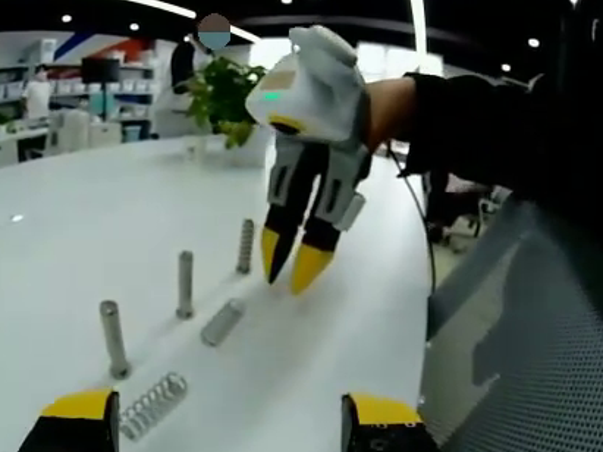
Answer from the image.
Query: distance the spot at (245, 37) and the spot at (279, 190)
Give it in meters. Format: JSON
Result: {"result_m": 5.651}
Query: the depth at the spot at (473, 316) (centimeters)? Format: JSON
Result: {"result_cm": 27.9}
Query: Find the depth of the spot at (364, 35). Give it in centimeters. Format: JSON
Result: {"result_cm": 432.5}
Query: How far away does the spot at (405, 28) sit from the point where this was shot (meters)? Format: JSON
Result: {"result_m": 3.716}
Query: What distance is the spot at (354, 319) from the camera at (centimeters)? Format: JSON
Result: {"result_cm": 28.6}
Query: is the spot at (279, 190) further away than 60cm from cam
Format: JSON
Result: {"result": false}
